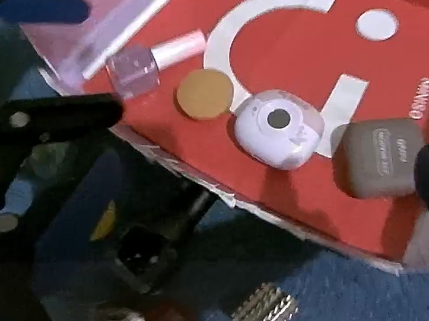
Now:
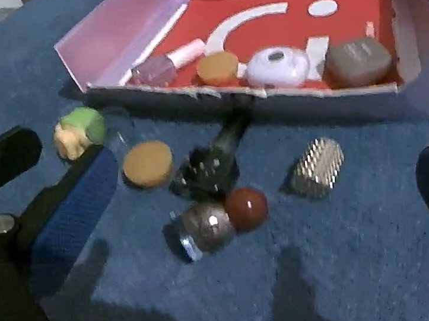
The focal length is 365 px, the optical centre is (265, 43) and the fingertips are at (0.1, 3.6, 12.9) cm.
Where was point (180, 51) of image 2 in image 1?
[170, 46]
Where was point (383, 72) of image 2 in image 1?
[407, 192]
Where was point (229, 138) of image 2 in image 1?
[180, 224]
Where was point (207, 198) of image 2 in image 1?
[133, 297]
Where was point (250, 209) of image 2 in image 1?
out of view
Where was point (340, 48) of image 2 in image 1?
[368, 132]
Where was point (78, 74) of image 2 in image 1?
[44, 49]
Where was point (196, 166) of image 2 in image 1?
[130, 256]
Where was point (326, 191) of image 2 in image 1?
out of view
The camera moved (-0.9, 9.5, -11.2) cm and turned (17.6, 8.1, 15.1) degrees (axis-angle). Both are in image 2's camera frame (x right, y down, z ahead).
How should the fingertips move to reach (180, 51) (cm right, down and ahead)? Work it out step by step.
In image 1: (170, 46)
Lens distortion: small
With the camera's turn undone = (170, 46) rotated by (-17.6, -8.1, -15.1) degrees = (125, 200)
Disparity in y = 200 - 51 = 149 px
Pixels from centre = 200 - 43 = 157 px
Depth = (focal length * move down - pixels from centre * move ahead) / disparity = (365 * 9.5 - 157 * (-11.2)) / 149 = (3467.5 - (-1758.4)) / 149 = 5225.9 / 149 = 35.1 cm
Right of the camera ~ -8.4 cm
Down from the camera ~ 0.9 cm
From the fingertips = (right, down, depth) - fingertips = (-8.4, 0.9, 35.1) - (0.1, 3.6, 12.9) = (-8.5, -2.7, 22.2) cm
Would the fingertips close on that exact spot? no
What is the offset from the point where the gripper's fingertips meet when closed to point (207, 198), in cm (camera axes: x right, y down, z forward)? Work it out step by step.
In image 1: (133, 297)
Lens distortion: too large to triangulate
Depth ~ 21.6 cm
Right of the camera ~ -3.7 cm
Down from the camera ~ 9.9 cm
From the fingertips = (right, down, depth) - fingertips = (-3.7, 9.9, 21.6) - (0.1, 3.6, 12.9) = (-3.8, 6.3, 8.7) cm
Would the fingertips close on that exact spot? no
